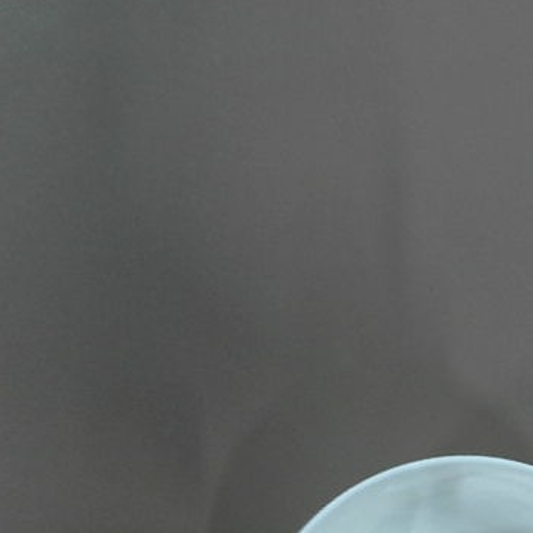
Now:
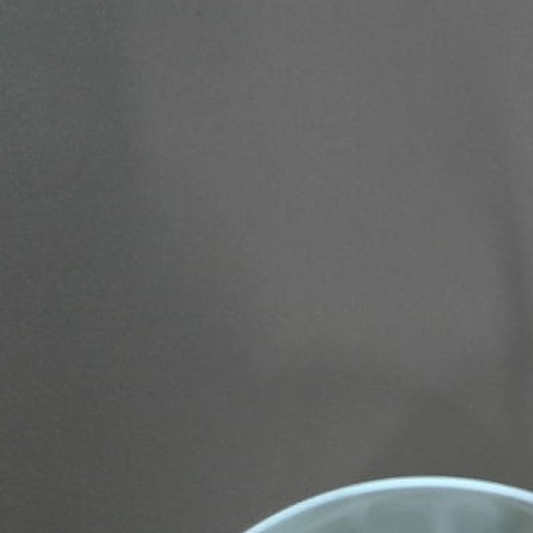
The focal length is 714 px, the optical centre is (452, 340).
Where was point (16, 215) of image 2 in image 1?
[188, 253]
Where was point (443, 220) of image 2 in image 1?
[496, 282]
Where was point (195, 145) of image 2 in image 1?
[323, 214]
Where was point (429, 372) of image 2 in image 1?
[477, 391]
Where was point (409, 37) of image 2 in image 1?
[482, 151]
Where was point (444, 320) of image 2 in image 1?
[491, 354]
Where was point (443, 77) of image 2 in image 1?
[504, 181]
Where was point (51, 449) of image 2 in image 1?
[197, 424]
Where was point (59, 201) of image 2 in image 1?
[221, 246]
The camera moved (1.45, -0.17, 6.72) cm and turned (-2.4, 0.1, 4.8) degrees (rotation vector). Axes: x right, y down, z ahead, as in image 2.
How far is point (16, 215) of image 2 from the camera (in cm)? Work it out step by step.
Match in image 1: (188, 253)
Lens distortion: small
With the camera's turn undone = (188, 253) rotated by (2.4, -0.1, -4.8) degrees = (178, 245)
Shift in x = 178 - 16 = 162 px
Pixels from centre = 178 - 452 = -274 px
Depth = (focal length * move right - pixels from centre * move ahead) / shift = (714 * 1.45 - (-274) * 6.72) / 162 = (1035.3 - (-1841.28)) / 162 = 2876.58 / 162 = 17.8 cm
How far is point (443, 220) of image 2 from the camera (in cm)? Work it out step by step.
Match in image 1: (496, 282)
Lens distortion: small
With the camera's turn undone = (496, 282) rotated by (2.4, -0.1, -4.8) degrees = (489, 248)
Shift in x = 489 - 443 = 46 px
Pixels from centre = 489 - 452 = 37 px
Depth = (focal length * move right - pixels from centre * move ahead) / shift = (714 * 1.45 - 37 * 6.72) / 46 = (1035.3 - 248.64) / 46 = 786.66 / 46 = 17.1 cm
